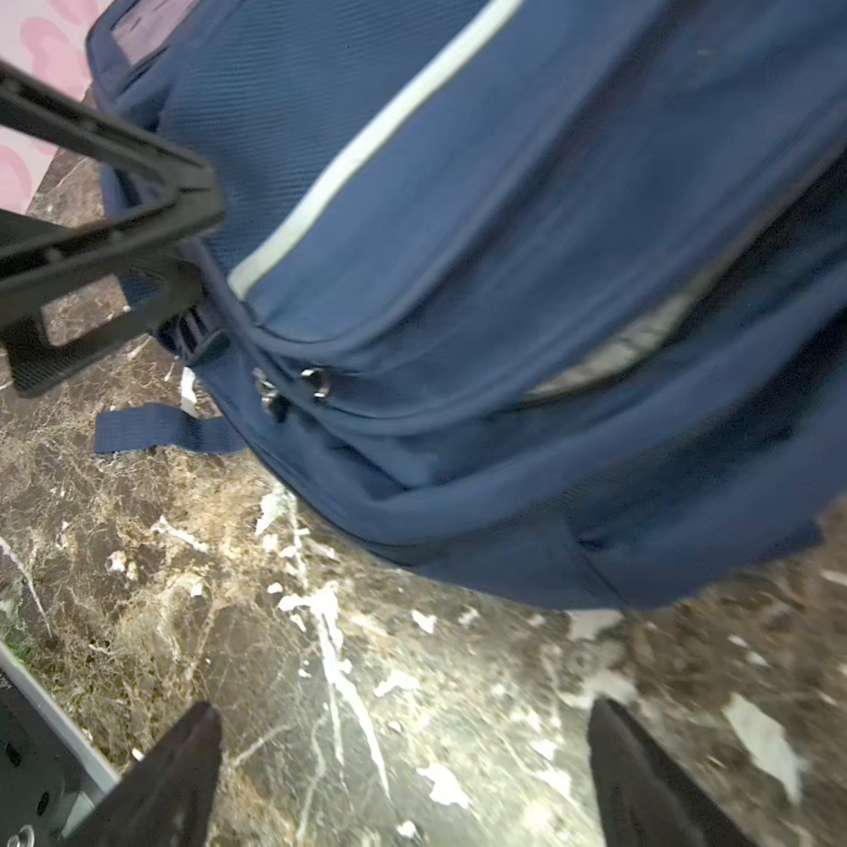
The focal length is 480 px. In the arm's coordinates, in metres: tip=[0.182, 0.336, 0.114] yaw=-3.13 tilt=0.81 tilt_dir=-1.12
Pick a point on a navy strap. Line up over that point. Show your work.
Navy strap: pixel (152, 425)
Going straight down, the gripper lands at: (504, 622)
Gap right in the image ≈ -0.211 m
Gap up in the image ≈ 0.097 m
Image right, in the arm's axes = (cos(yaw), sin(yaw)) = (cos(-3.13), sin(-3.13)) = (-1.000, -0.012)
Image up, in the arm's axes = (-sin(yaw), cos(yaw)) = (0.012, -1.000)
Move = gap right × image right + gap up × image up = -0.211 × (-1.000, -0.012) + 0.097 × (0.012, -1.000) = (0.212, -0.094) m
Goal = tip + move = (0.182, 0.336) + (0.212, -0.094) = (0.394, 0.242) m
Length of the move = √(0.212² + (-0.094)²) = 0.232 m
Lined up already (within 0.02 m)? 0.232 ≥ 0.02, so no
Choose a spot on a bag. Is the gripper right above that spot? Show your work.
Bag: pixel (622, 266)
Going straight down, the gripper lands at: (504, 622)
Gap right in the image ≈ 0.051 m
Gap up in the image ≈ 0.085 m
Image right, in the arm's axes = (cos(yaw), sin(yaw)) = (cos(-3.13), sin(-3.13)) = (-1.000, -0.012)
Image up, in the arm's axes = (-sin(yaw), cos(yaw)) = (0.012, -1.000)
Move = gap right × image right + gap up × image up = 0.051 × (-1.000, -0.012) + 0.085 × (0.012, -1.000) = (-0.050, -0.086) m
Goal = tip + move = (0.182, 0.336) + (-0.050, -0.086) = (0.132, 0.250) m
Length of the move = √((-0.050)² + (-0.086)²) = 0.099 m
Lined up (within 0.02 m)? 0.099 ≥ 0.02, so no
